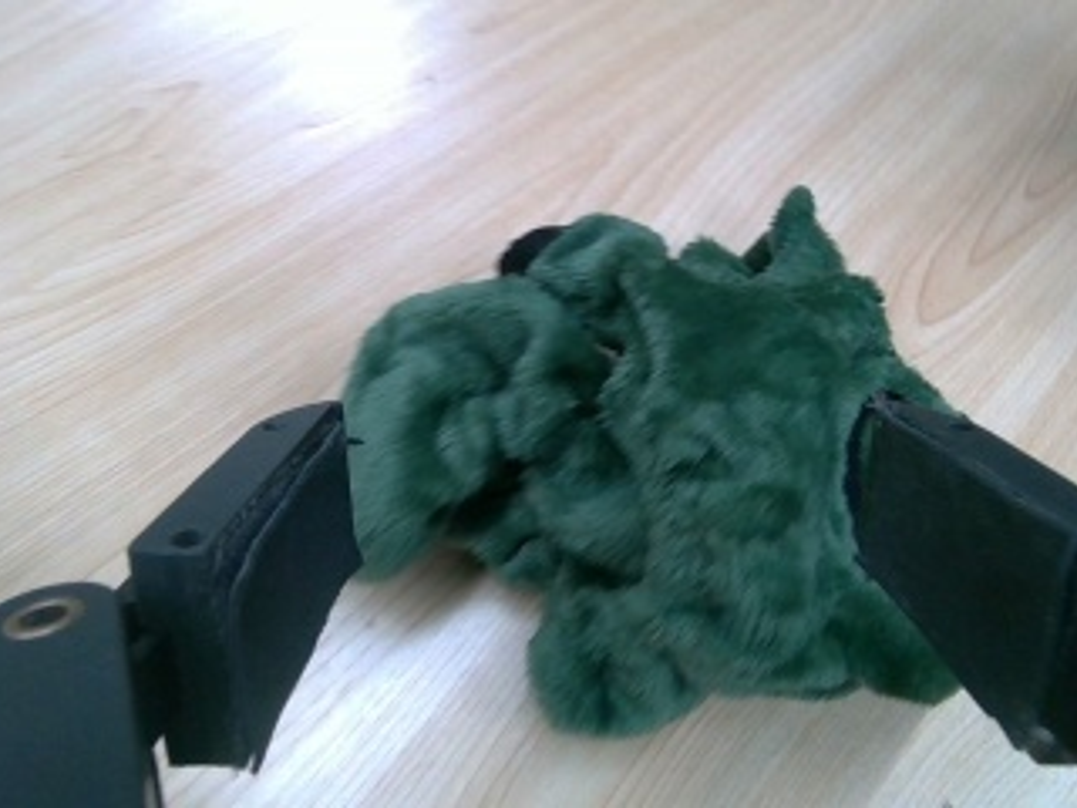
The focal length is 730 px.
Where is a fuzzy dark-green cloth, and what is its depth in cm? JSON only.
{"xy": [604, 402], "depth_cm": 16.4}
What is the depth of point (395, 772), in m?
0.19
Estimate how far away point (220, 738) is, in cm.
6.9
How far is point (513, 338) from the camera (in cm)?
17.4
